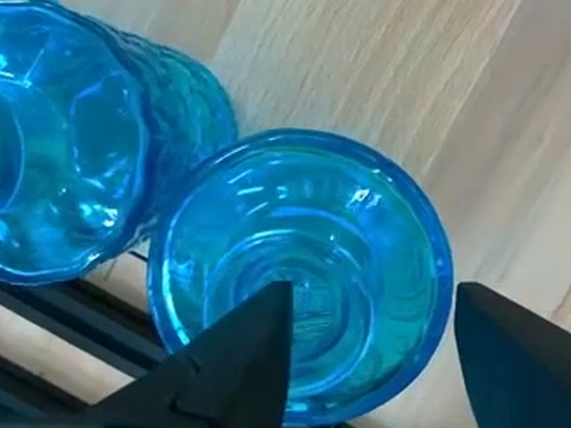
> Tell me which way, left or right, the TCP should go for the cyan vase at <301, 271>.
left
